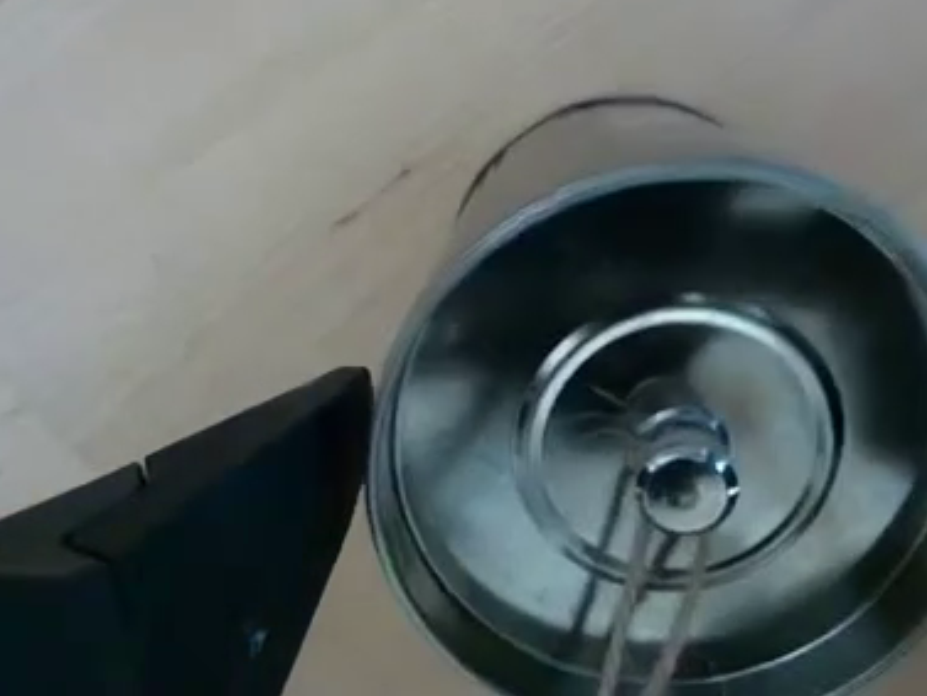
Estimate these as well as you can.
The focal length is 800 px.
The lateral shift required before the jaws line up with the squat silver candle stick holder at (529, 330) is 1.6 cm left.
